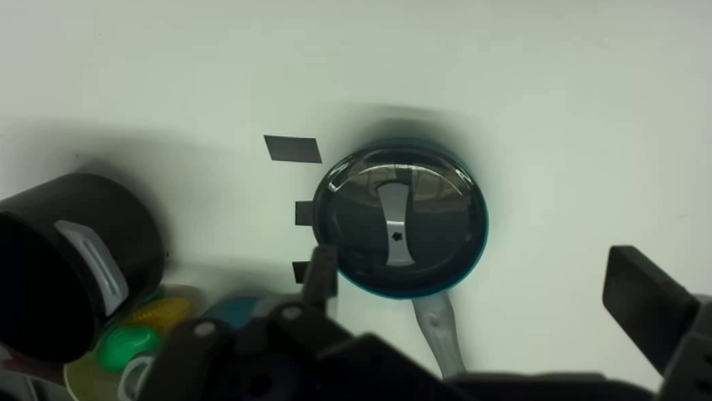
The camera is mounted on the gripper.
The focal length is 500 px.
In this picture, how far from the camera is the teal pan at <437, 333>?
Roughly 35.7 centimeters from the viewpoint.
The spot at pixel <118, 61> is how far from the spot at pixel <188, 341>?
They're about 29.8 centimeters apart.
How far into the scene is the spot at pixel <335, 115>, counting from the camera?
It's roughly 33.4 centimeters from the lens.
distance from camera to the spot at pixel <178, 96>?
Its depth is about 34.7 centimeters.
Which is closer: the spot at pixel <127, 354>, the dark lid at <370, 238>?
The dark lid at <370, 238>, I think.
